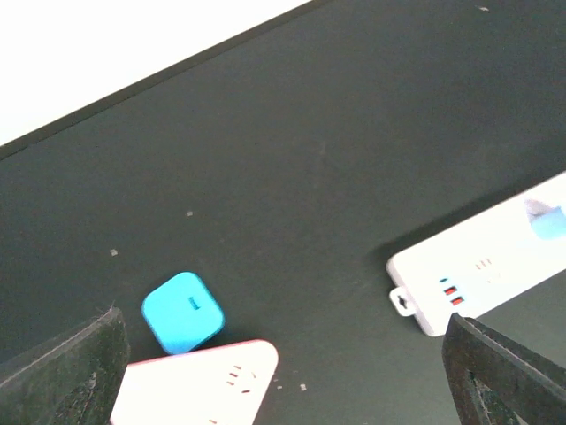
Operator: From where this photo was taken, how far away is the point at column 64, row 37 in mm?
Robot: 375
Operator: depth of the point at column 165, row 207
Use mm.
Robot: 376
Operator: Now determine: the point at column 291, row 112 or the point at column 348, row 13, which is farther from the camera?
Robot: point at column 348, row 13
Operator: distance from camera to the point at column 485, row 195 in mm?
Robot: 380
